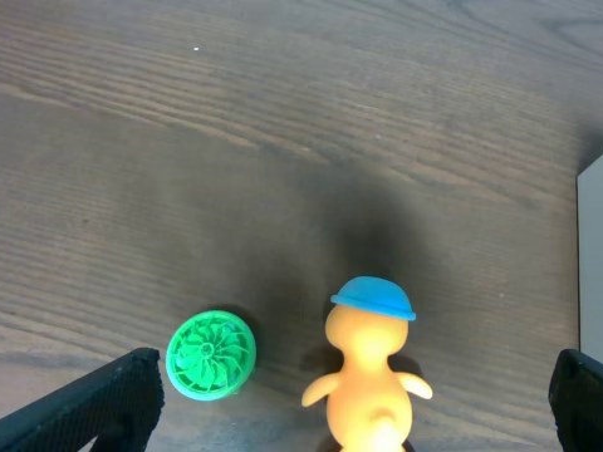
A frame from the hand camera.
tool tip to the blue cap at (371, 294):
15.3 centimeters
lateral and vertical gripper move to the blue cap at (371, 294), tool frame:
1.3 centimeters to the right and 7.3 centimeters down
